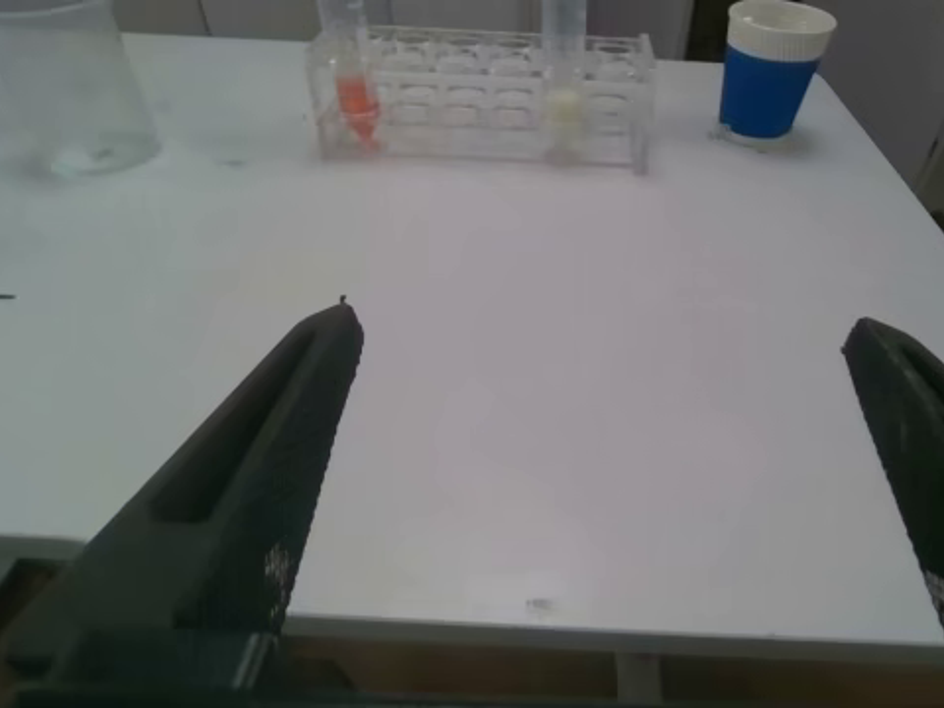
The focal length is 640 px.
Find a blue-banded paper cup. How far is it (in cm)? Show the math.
Location: (762, 115)
Endpoints: (724, 69), (810, 78)
Span in the image = sqrt((810 - 724)**2 + (78 - 69)**2) = 86 px
True span ~ 6.3 cm
Distance from the camera = focal length * true span / span in the image = 640 * 6.3 / 86 = 46.9 cm
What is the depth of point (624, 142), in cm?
48.4
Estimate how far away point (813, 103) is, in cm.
57.4
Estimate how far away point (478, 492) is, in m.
0.265
